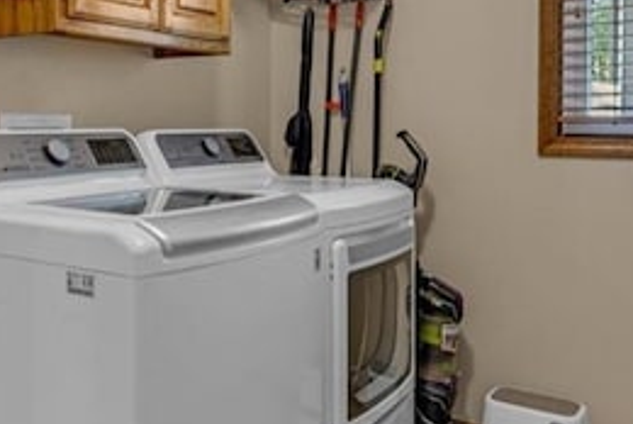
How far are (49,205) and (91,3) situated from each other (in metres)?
0.52

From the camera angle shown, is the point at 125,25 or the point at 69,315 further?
the point at 125,25

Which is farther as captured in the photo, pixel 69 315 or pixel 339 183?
pixel 339 183

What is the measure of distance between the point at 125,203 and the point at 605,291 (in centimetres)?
161

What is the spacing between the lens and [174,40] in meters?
2.11

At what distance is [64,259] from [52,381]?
8.5 inches

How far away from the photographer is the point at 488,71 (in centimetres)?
273

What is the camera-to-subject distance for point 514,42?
8.79 feet

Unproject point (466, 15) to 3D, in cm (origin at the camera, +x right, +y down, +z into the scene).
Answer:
(47, -65, 275)

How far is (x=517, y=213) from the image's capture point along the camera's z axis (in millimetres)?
2731

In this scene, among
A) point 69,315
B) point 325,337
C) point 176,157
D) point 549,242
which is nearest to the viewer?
point 69,315

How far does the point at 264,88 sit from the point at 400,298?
1.12 metres

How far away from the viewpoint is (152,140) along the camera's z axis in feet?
7.18

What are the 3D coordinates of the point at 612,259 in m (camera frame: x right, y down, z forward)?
(0.87, 0.15, 2.61)

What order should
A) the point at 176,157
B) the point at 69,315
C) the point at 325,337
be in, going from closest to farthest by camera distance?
1. the point at 69,315
2. the point at 325,337
3. the point at 176,157

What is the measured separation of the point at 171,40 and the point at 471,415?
1652 mm

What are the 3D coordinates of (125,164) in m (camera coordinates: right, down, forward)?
(-0.51, -0.13, 2.02)

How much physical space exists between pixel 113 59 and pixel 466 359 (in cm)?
156

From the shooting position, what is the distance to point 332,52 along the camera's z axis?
2995 millimetres

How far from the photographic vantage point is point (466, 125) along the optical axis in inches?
109

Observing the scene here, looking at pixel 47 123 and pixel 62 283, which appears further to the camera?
pixel 47 123

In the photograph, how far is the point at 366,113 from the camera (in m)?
2.96

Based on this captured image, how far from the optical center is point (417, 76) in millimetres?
2845
